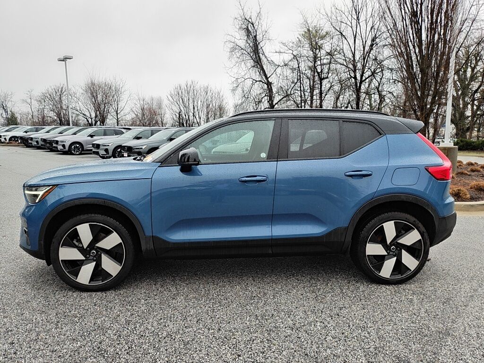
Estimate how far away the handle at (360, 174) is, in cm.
307.0
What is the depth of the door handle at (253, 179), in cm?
301.7
